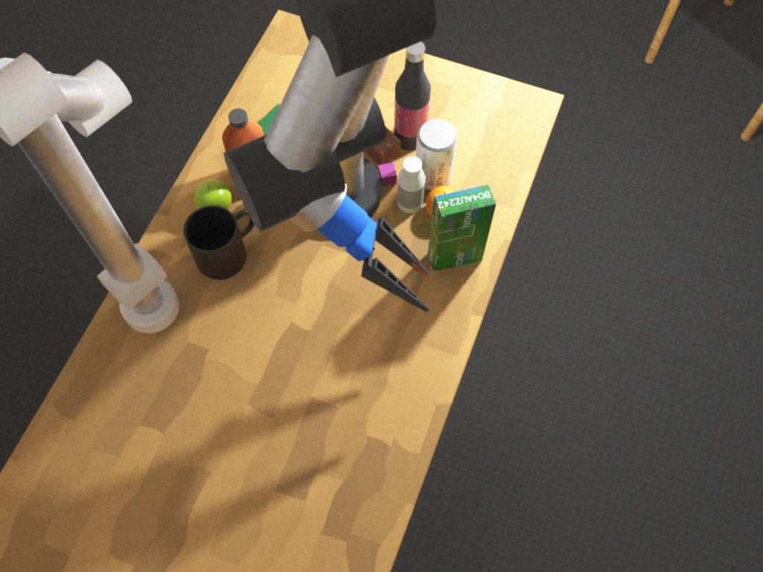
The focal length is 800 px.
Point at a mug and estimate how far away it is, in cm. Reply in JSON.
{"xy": [215, 234], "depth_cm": 135.2}
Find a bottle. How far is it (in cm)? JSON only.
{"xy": [411, 97], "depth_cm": 131.2}
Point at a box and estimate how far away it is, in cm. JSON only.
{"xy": [460, 227], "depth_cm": 121.7}
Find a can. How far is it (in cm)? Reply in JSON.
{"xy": [437, 152], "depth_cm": 129.7}
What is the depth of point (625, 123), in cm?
238.2
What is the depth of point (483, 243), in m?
1.287
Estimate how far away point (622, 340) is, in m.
2.075
